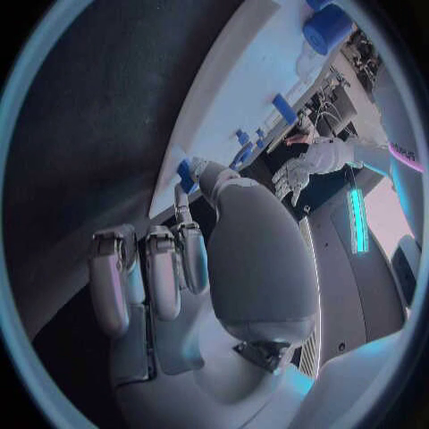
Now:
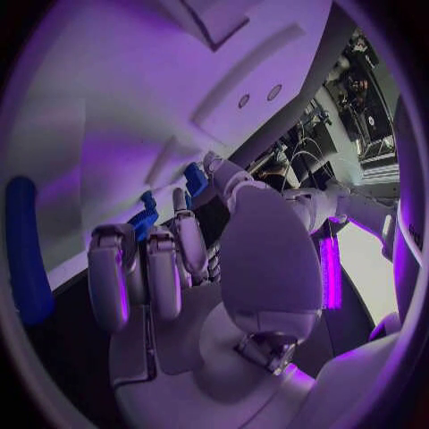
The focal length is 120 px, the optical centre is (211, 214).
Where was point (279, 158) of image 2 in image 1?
[304, 123]
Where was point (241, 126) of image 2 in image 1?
[294, 99]
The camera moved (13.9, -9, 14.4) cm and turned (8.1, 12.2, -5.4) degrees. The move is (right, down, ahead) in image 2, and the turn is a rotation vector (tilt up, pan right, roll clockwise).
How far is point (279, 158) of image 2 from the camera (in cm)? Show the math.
Same point in image 1: (304, 123)
Lens distortion: too large to triangulate
Depth ≈ 129.2 cm
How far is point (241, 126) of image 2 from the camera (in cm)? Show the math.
Same point in image 1: (294, 99)
Lens distortion: too large to triangulate
Depth ≈ 13.3 cm
